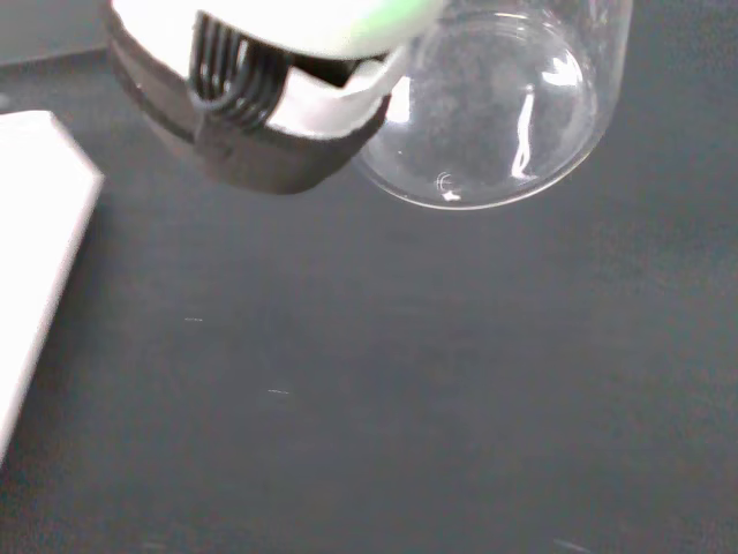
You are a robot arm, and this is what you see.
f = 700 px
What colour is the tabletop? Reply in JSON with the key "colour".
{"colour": "dark grey"}

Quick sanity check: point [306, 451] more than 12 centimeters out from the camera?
Yes.

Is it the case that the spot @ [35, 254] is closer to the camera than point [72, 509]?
No.

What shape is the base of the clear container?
Its base is round.

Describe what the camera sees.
The camera looks down at a dark, mostly bare surface with a few light scratches. A clear, see-through vessel stands near the top, next to part of a gripper with black ridges and white and green parts. A white object with straight edges comes in from the left.

